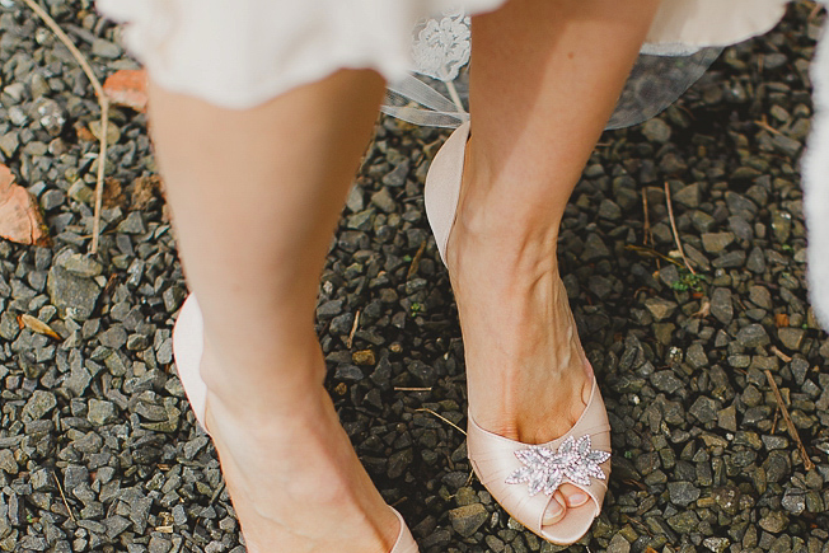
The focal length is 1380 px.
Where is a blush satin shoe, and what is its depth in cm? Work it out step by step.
Location: (521, 459)
Opposite edges: (436, 154), (574, 540)
Apparent span = sqrt((574 - 436)**2 + (540 - 154)**2) = 410 px
Actual span ~ 21.4 cm
Distance = focal length * actual span / apparent span = 1380 * 21.4 / 410 = 72.0 cm
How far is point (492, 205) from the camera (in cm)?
65.9
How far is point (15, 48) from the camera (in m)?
0.863
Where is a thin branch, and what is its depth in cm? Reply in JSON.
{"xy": [98, 97], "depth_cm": 85.2}
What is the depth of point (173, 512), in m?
0.729
